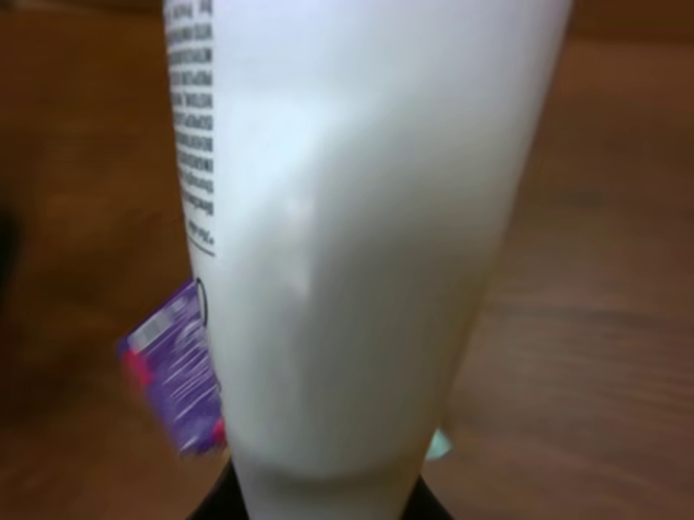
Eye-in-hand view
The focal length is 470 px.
camera proximity the point at [619, 415] vs the point at [32, 246] - the point at [619, 415]
3D distance between the point at [94, 178] and the point at [135, 38] - 20.0 centimetres
deeper of the point at [135, 38] and the point at [574, 302] - the point at [135, 38]
the point at [554, 116] depth (from camera) - 43.6 centimetres
camera depth of the point at [524, 236] - 41.1 centimetres
the point at [94, 178] distance from lens - 53.2 centimetres
Euclidean the point at [554, 116]–the point at [619, 415] - 25.9 centimetres
